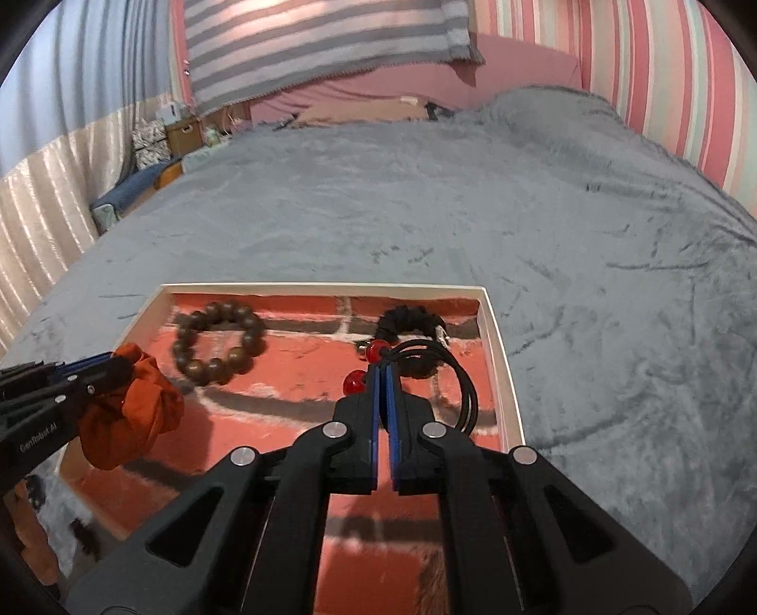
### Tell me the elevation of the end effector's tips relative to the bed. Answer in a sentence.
The tool tip's height over the bed is 7.4cm.

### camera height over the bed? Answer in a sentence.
The camera is 19.0cm above the bed.

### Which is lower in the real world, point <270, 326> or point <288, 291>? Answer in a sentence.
Of point <270, 326> and point <288, 291>, point <270, 326> is lower.

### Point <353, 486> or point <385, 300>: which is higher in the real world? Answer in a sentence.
The one that's higher is point <353, 486>.

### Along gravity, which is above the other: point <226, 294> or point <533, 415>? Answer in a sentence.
The one that's higher is point <226, 294>.

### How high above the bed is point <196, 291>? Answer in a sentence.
Measured up from the bed, point <196, 291> is at 2.8cm.

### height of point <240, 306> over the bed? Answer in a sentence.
Measured up from the bed, point <240, 306> is at 1.9cm.

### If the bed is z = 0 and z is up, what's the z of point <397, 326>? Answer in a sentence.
Relative to the bed, the height of point <397, 326> is 1.5cm.

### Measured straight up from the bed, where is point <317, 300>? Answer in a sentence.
Measured up from the bed, point <317, 300> is at 1.7cm.

